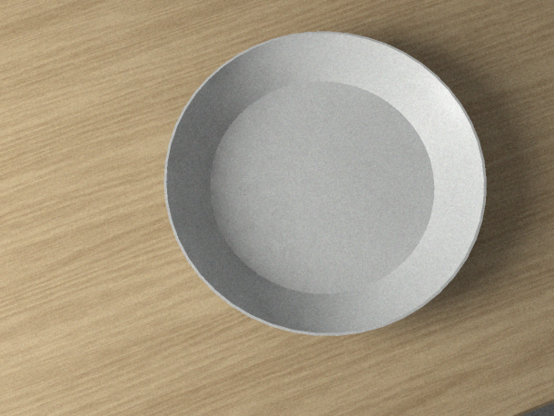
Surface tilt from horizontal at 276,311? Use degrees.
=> 40°
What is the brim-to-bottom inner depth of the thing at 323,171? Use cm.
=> 1.9 cm
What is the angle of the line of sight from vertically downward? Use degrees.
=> 16°
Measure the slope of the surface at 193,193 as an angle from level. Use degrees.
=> 37°
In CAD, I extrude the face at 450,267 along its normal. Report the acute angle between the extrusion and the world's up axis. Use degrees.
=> 46°
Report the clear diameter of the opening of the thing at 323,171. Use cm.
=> 17.9 cm
